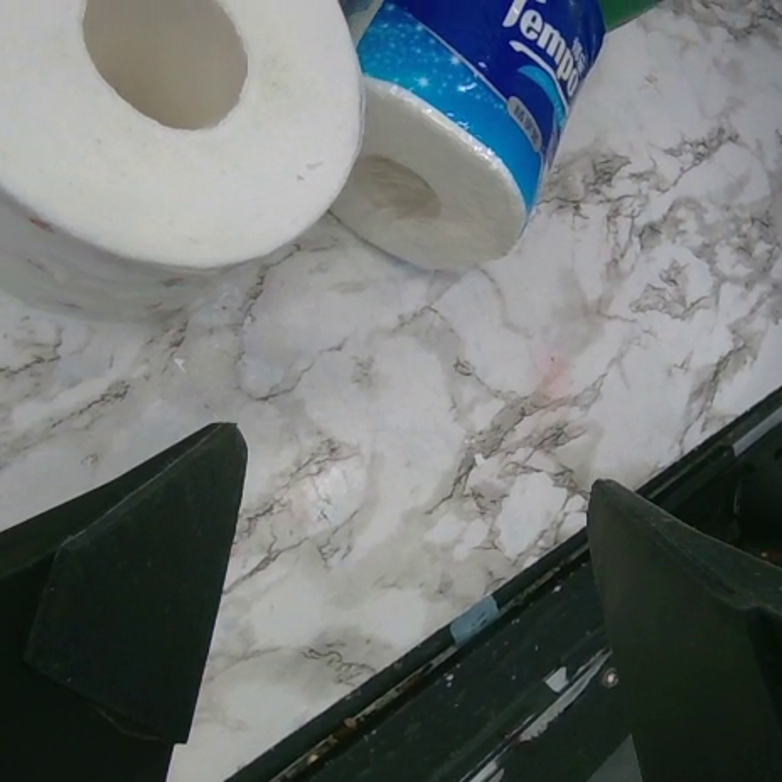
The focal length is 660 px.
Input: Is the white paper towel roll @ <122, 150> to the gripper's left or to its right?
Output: left
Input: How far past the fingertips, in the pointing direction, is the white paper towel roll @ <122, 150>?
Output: about 6.8 centimetres
